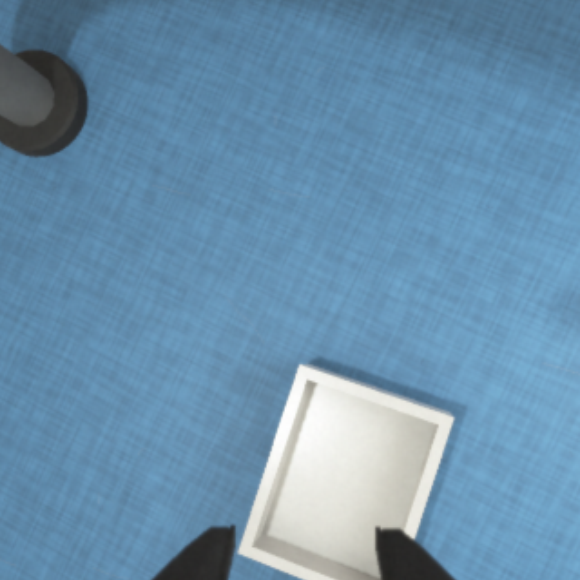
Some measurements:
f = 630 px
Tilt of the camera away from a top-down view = 12°
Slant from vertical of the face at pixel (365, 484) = 90°
